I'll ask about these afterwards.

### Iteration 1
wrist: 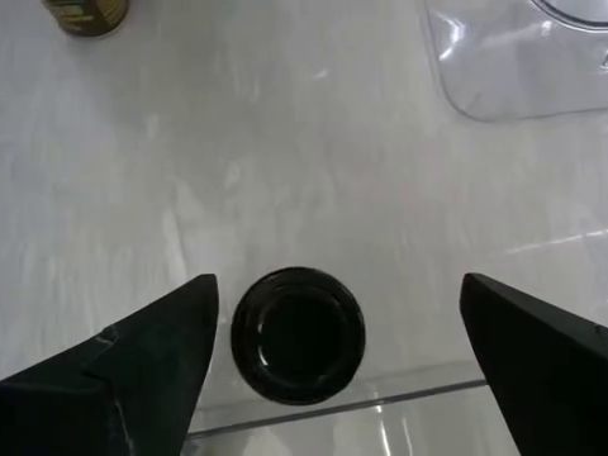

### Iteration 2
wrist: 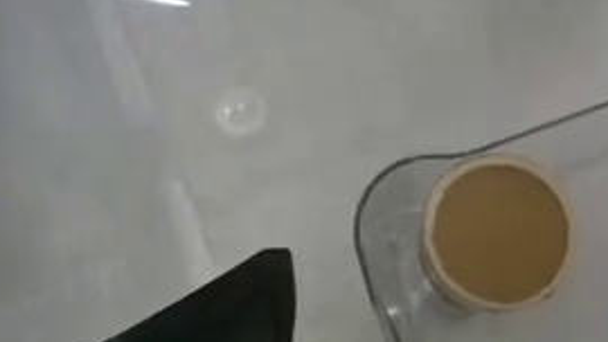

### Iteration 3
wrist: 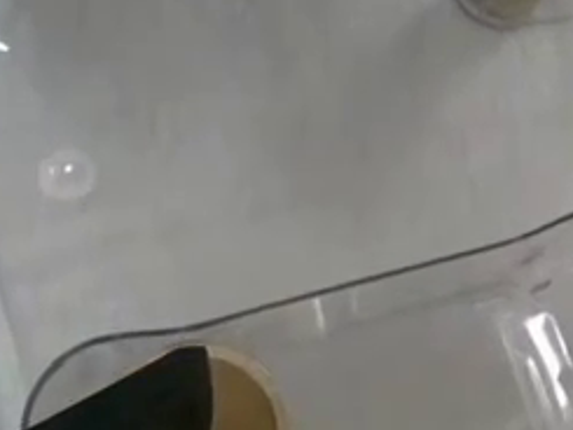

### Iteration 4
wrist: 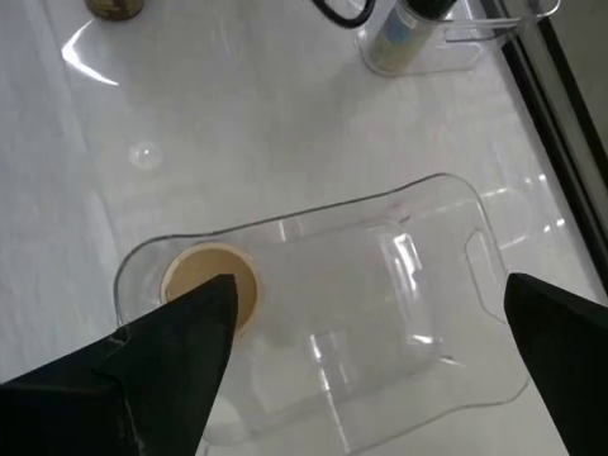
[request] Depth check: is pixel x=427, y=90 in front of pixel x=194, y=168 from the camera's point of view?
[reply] No.
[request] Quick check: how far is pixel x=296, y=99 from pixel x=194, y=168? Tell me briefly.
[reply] 121 mm
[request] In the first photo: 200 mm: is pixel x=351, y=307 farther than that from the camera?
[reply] No.
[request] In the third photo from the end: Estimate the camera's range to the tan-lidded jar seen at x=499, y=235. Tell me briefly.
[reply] 269 mm, roughly.
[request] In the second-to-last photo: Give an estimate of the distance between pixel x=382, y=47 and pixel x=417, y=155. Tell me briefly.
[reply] Estimated: 65 mm.
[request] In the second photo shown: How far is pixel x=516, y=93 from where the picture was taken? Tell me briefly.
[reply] About 400 mm from the camera.
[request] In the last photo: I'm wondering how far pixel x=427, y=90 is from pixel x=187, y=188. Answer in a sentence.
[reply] They're about 271 mm apart.
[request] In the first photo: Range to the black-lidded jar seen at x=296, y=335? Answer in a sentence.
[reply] It's roughly 137 mm from the lens.
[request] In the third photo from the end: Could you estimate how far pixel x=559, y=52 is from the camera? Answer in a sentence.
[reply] Pixel x=559, y=52 sits about 404 mm away.
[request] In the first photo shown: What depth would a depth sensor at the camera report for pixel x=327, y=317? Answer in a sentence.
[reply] The camera is 138 mm from pixel x=327, y=317.
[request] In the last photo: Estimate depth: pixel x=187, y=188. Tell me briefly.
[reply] 372 mm from the camera.
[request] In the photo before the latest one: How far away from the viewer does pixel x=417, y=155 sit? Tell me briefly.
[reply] 411 mm.
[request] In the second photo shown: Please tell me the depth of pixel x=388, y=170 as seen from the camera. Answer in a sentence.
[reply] Its depth is about 396 mm.
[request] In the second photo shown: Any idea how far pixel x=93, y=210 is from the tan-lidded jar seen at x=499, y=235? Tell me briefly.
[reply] Approximately 228 mm.
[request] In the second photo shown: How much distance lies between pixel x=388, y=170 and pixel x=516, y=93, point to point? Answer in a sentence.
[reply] My estimate is 85 mm.
